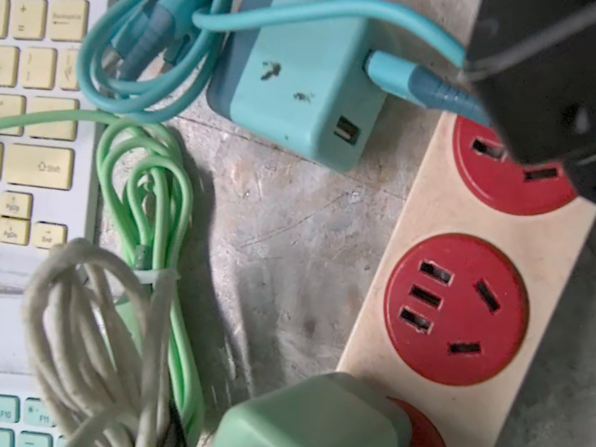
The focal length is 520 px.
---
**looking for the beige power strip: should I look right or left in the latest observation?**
right

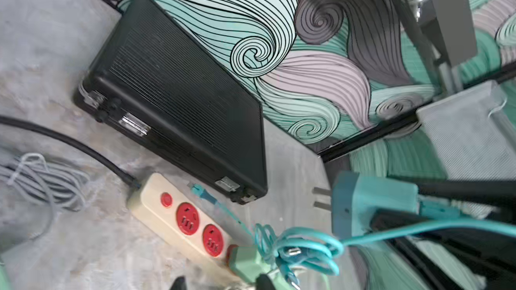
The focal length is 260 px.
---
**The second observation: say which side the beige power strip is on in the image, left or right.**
left

